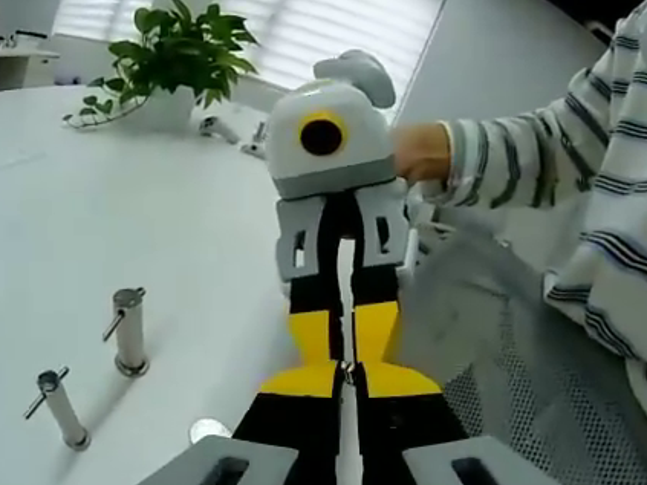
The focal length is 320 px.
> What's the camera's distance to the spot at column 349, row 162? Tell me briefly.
Looks like 18.0 centimeters.
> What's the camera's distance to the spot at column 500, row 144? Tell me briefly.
About 26.3 centimeters from the camera.
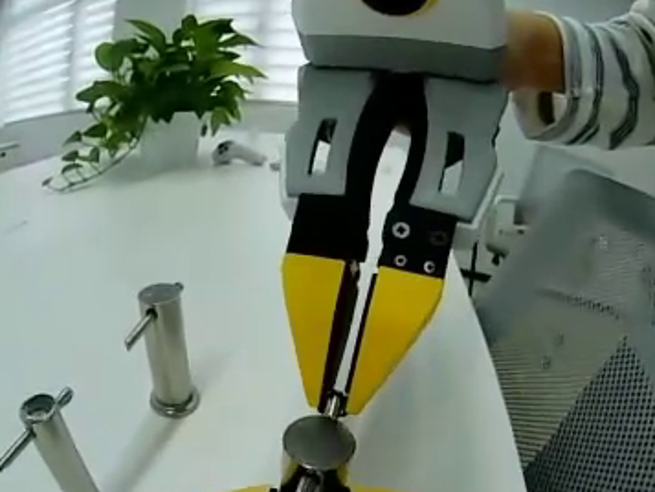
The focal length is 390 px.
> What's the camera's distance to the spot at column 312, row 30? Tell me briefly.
Looks like 12.6 centimeters.
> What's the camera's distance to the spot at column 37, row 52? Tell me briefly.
About 252.6 centimeters from the camera.
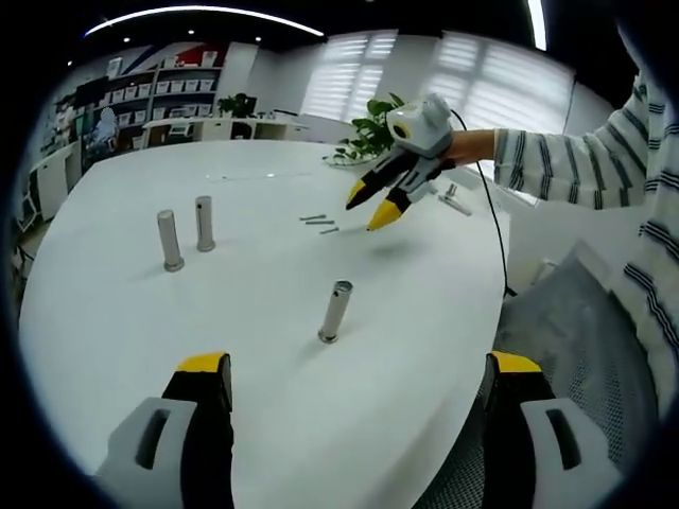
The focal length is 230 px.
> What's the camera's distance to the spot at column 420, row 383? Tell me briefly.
Looks like 17.6 centimeters.
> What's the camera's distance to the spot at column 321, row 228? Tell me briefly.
About 35.6 centimeters from the camera.
